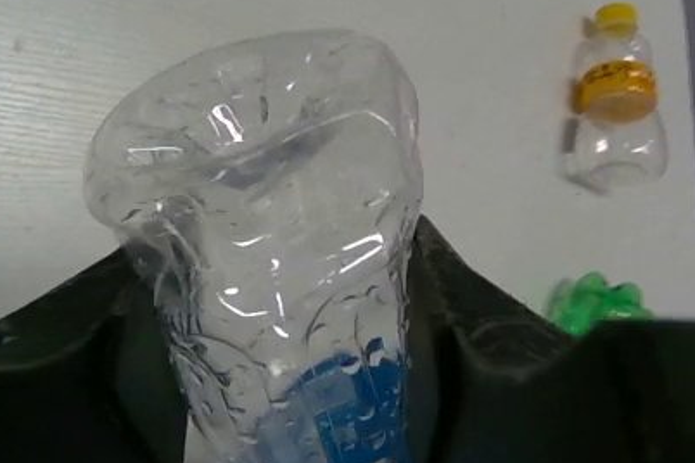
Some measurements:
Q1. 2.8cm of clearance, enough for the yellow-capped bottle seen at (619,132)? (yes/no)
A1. No

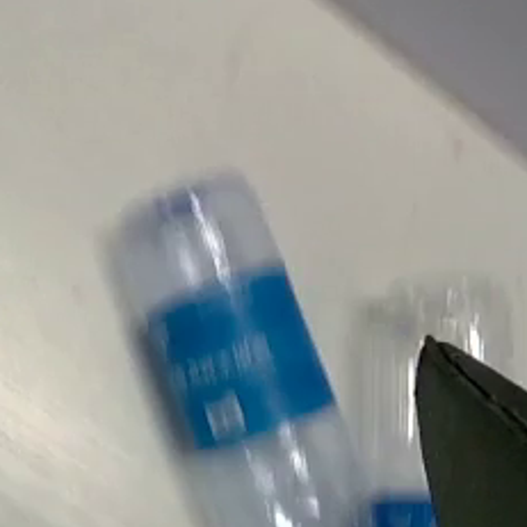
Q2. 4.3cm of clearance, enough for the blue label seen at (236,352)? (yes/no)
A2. No

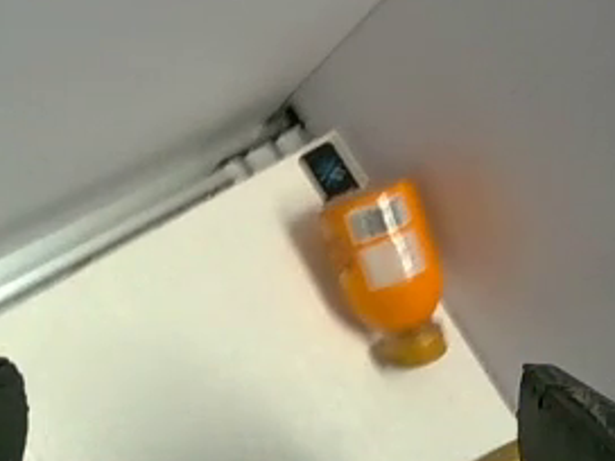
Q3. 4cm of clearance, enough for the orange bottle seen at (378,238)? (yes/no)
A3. No

